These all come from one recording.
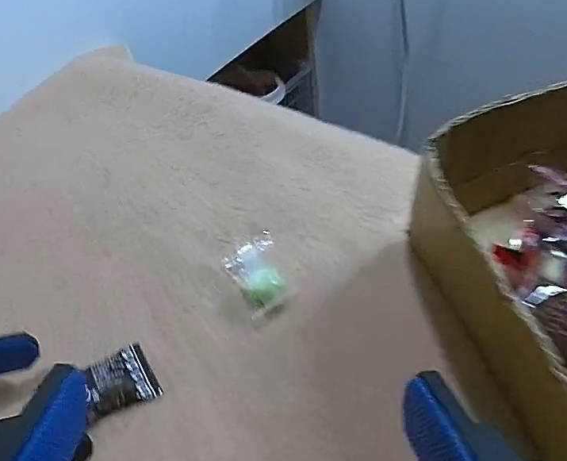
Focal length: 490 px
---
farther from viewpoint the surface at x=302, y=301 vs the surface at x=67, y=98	The surface at x=67, y=98.
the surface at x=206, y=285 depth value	229 mm.
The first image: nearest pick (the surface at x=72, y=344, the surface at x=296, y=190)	The surface at x=72, y=344.
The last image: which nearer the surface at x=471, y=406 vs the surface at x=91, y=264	The surface at x=471, y=406.
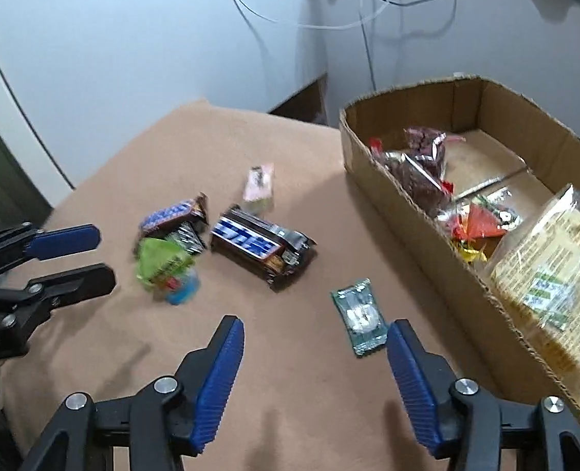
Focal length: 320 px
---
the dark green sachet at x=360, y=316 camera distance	182 mm.
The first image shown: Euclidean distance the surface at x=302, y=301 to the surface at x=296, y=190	67 mm.
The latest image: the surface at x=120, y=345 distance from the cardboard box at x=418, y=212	222 mm.
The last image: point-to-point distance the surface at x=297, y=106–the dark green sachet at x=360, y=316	755 mm.
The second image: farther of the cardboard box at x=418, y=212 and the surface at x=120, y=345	The surface at x=120, y=345.
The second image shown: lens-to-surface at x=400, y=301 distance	187 mm.
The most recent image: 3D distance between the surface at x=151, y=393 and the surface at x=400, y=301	159 mm.
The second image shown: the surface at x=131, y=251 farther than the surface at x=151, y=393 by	196 mm.
